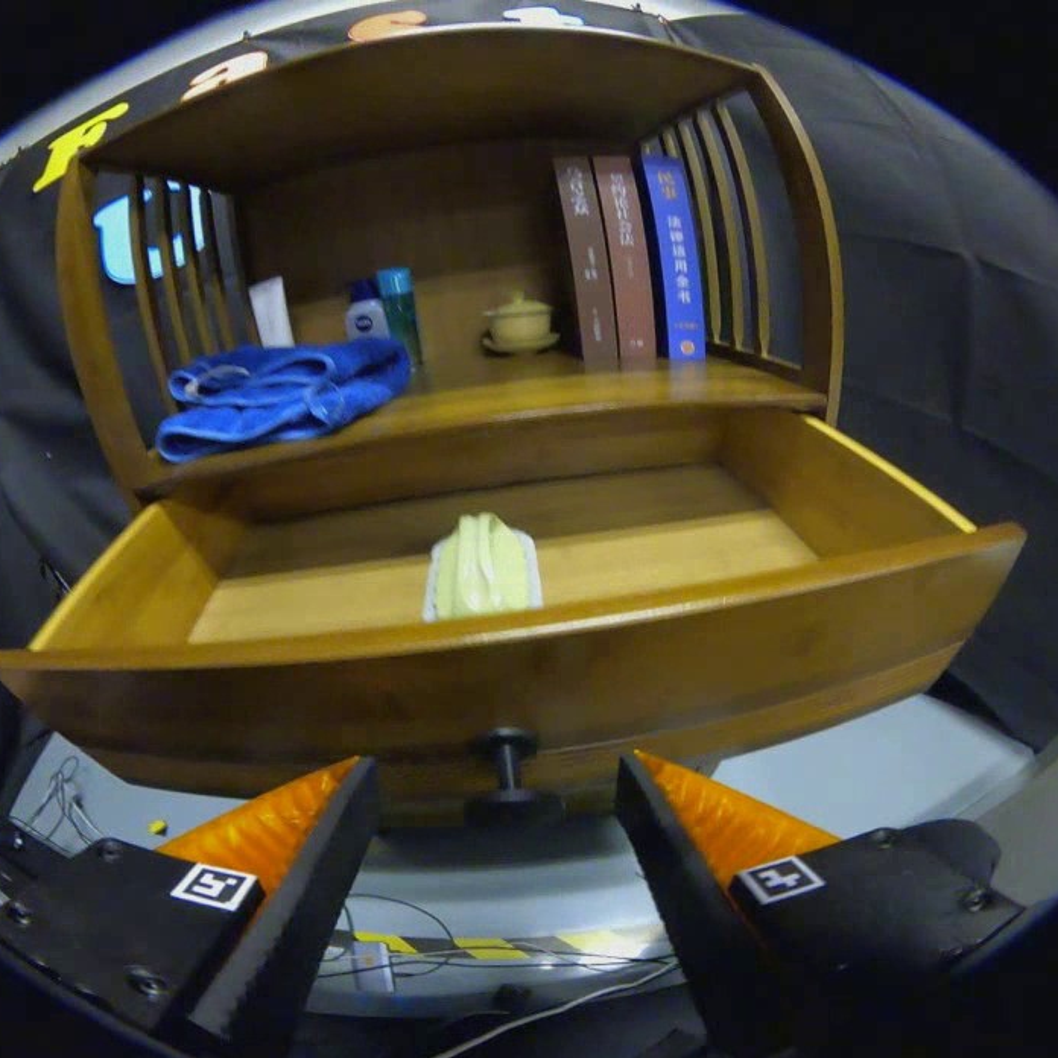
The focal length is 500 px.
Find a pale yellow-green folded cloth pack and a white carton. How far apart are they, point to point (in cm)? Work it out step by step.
Pale yellow-green folded cloth pack: at (484, 567), depth: about 30.2 cm
White carton: at (272, 310), depth: about 45.5 cm
Gap across the image: about 42.0 cm
Depth gap = 45.5 - 30.2 = 15.3 cm
Straight-line distance = sqrt(gap across the image^2 + depth gap^2) = sqrt(42.0^2 + 15.3^2) = 44.7 cm
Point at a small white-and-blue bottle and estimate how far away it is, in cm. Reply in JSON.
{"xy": [365, 313], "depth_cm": 49.4}
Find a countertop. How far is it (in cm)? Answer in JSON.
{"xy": [581, 399], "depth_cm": 32.1}
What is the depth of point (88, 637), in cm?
22.5
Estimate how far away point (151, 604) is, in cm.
29.6
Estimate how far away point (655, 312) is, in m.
0.415
